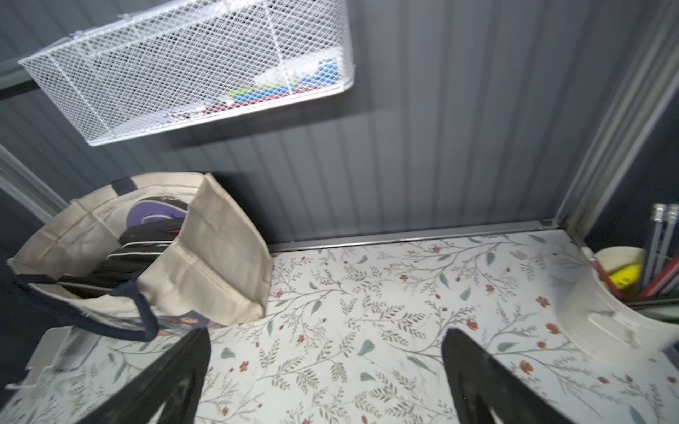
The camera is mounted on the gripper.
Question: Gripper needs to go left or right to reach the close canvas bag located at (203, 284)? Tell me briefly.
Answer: Left, judging by the image.

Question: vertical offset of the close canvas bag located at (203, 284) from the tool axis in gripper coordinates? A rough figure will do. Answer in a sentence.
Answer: Move the gripper 0.18 meters down.

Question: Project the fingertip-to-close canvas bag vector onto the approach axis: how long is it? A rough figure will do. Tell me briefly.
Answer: Looks like 0.22 meters.

